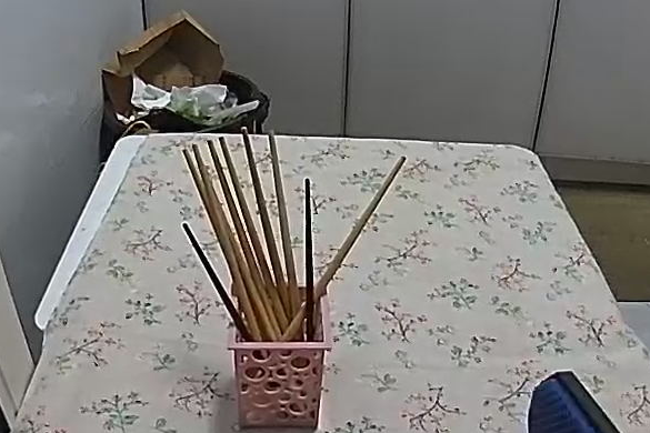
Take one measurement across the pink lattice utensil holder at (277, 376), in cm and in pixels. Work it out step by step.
Real span ≈ 6.7 cm
Edges: (236, 384), (322, 385)
Span in the image = √((322 − 236)² + (385 − 384)²) = 86 px
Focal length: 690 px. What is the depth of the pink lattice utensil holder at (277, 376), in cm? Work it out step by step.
Distance from the camera = focal length × real span / span in the image = 690 × 6.7 / 86 = 53.8 cm
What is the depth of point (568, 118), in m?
1.305
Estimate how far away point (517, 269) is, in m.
0.713
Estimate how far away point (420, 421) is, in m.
0.552
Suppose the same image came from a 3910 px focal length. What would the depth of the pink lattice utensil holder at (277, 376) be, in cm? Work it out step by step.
Distance from the camera = focal length × real span / span in the image = 3910 × 6.7 / 86 = 304.6 cm
